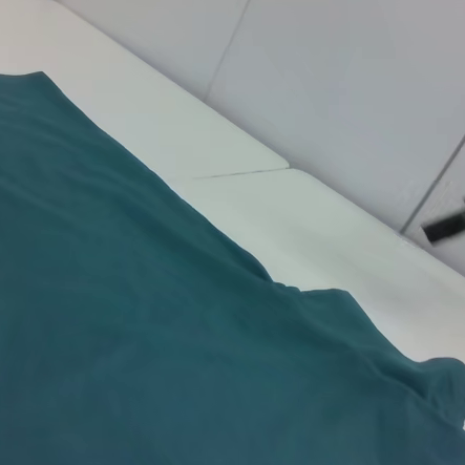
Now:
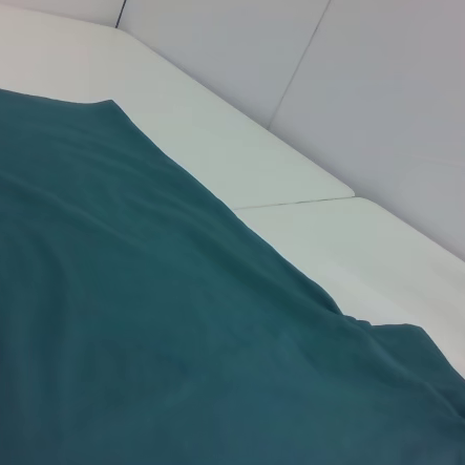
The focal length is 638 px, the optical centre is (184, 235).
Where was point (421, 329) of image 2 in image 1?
[347, 292]
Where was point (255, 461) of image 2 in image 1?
[183, 423]
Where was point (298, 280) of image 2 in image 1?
[230, 250]
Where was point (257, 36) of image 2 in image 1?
[191, 7]
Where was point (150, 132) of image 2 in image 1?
[83, 105]
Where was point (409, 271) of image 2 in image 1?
[339, 238]
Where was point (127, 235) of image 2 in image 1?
[58, 209]
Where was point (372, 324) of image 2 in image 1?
[300, 290]
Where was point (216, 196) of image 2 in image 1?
[151, 169]
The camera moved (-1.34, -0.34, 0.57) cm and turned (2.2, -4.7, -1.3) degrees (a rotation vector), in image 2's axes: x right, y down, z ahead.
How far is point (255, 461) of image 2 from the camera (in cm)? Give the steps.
In image 1: (183, 423)
Lens distortion: small
With the camera's turn undone = (183, 423) rotated by (-2.2, 4.7, 1.3) degrees = (231, 451)
Parallax in x = 231 - 255 = -24 px
Pixels from centre = 231 - 184 = 47 px
Depth = (focal length * move right - pixels from centre * move ahead) / parallax = (638 * (-1.34) - 47 * 0.57) / (-24) = (-854.92 - 26.79) / (-24) = -881.71 / (-24) = 36.7 cm
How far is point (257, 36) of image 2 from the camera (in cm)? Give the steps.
In image 1: (191, 7)
Lens distortion: small
With the camera's turn undone = (191, 7) rotated by (-2.2, 4.7, 1.3) degrees = (248, 34)
Parallax in x = 248 - 257 = -9 px, too small to triangulate
Estimated depth ≈ 101.6 cm
